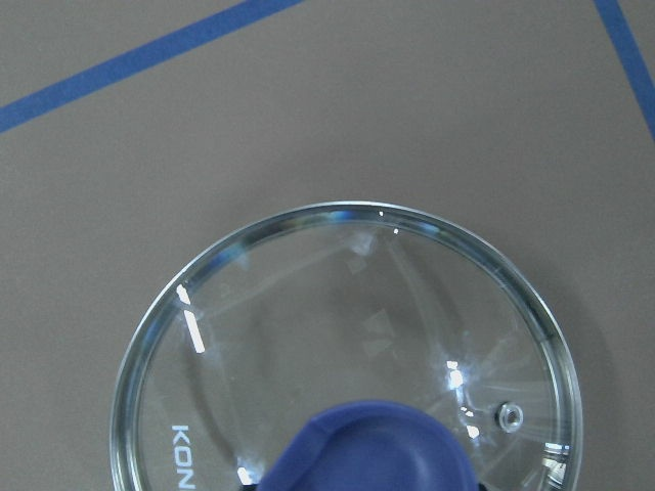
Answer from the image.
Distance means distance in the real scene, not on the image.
**Question:** Judging from the image, how far is pixel (409, 233) from pixel (444, 98)? Round it.
**Answer:** 6 cm.

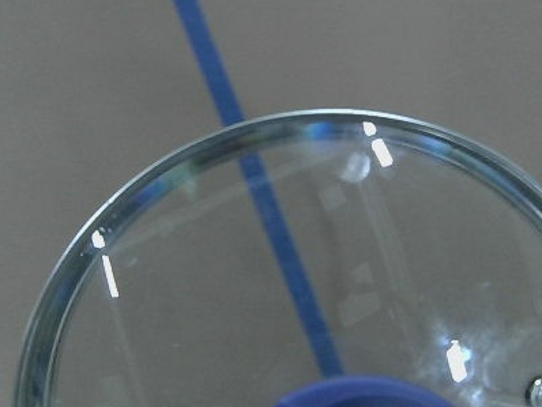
**Question:** Judging from the image, how far is pixel (301, 184) from pixel (260, 305)? Round it.
**Answer:** 5 cm.

